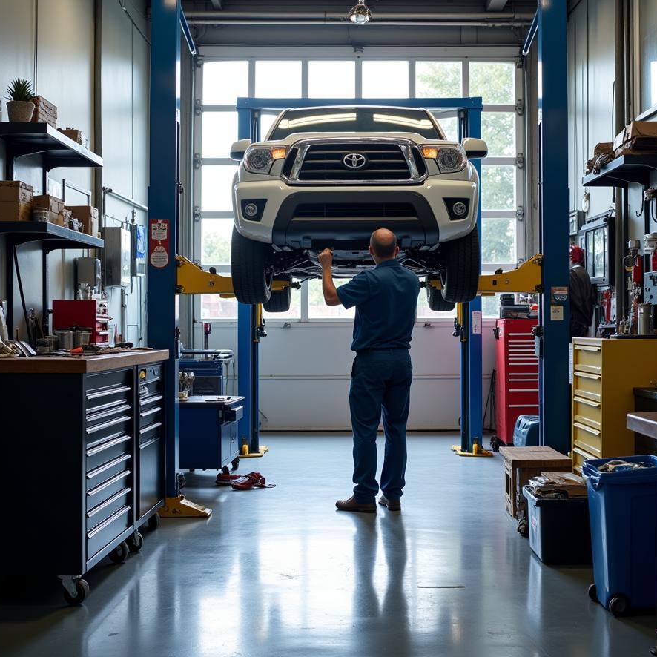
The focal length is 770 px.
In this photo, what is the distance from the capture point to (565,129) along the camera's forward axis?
481cm

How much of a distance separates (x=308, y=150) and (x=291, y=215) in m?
0.37

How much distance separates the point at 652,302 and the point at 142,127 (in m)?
6.01

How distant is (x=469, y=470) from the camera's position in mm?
6491

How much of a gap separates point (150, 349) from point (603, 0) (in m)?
6.06

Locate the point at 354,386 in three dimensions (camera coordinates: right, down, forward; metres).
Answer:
(0.16, 0.35, 4.70)

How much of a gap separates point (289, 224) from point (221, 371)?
162 inches

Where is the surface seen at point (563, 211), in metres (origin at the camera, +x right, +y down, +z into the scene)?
(1.47, -0.73, 4.81)

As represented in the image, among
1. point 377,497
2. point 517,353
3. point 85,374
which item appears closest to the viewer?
point 85,374

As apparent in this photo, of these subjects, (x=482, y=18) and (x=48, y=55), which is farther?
(x=482, y=18)

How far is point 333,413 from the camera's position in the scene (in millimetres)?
9359

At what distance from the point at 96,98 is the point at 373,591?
5.52 meters

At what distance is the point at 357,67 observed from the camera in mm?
9636

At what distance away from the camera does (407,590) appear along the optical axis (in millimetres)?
3345

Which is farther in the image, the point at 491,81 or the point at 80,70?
the point at 491,81

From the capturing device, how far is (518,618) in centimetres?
301

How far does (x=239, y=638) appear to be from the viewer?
9.20 feet

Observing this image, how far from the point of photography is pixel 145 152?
29.4 feet

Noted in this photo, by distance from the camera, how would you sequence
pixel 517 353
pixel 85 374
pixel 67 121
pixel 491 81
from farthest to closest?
pixel 491 81 > pixel 517 353 > pixel 67 121 > pixel 85 374

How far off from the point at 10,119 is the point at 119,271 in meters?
2.64

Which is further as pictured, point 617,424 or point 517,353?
point 517,353

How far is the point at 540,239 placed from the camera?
4.87 metres

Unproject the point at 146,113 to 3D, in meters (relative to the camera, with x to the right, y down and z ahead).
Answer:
(-2.15, -2.55, 9.14)
